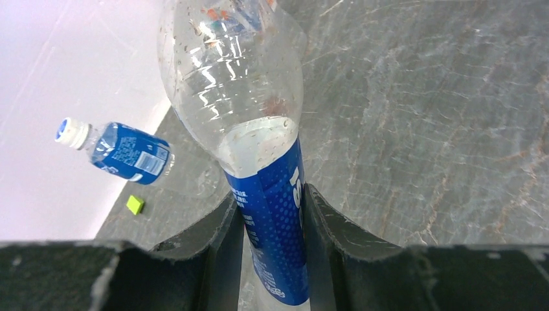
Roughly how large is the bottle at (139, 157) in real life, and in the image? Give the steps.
Physical size ≈ 21.4 cm
Edges: (59, 127), (215, 186)
Size in pixels = √((215 - 59)² + (186 - 127)²) = 167 px
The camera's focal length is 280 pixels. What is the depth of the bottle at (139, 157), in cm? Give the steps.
Distance = focal length × physical size / size in pixels = 280 × 21.4 / 167 = 35.9 cm
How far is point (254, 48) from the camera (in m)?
0.10
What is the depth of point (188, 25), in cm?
9.7
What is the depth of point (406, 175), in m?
0.27
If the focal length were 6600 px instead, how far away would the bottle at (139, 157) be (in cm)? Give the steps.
Distance = focal length × physical size / size in pixels = 6600 × 21.4 / 167 = 845.7 cm
